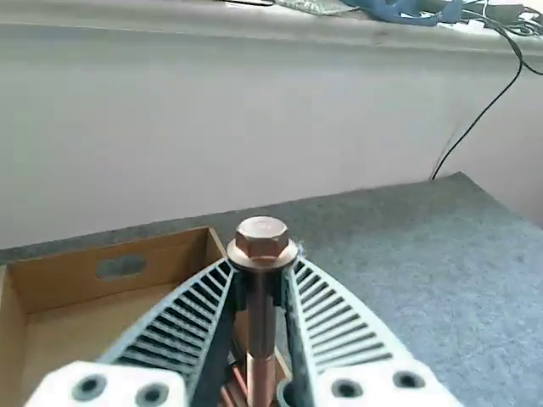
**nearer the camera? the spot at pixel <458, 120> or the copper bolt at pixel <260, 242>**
The copper bolt at pixel <260, 242>.

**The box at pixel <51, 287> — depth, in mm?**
345 millimeters.

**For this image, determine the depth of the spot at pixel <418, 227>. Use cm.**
55.9 centimeters.

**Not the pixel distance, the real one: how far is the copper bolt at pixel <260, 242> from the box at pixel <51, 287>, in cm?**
31.0 centimeters.

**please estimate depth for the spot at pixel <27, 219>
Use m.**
0.411 meters.

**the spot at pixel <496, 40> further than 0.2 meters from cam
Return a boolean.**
True

